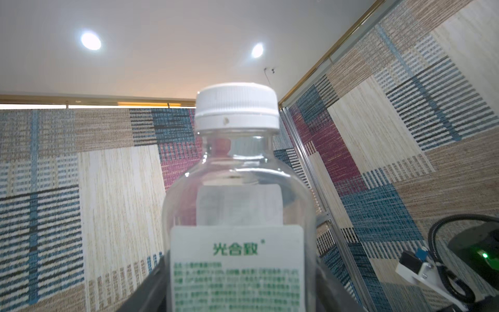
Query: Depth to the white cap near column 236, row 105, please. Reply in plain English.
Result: The white cap near column 236, row 105 sits 7.8 cm from the camera.
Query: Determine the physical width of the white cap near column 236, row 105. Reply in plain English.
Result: The width of the white cap near column 236, row 105 is 2.0 cm.
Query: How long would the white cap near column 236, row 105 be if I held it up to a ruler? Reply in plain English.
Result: In the real world, the longest dimension of the white cap near column 236, row 105 is about 4.0 cm.
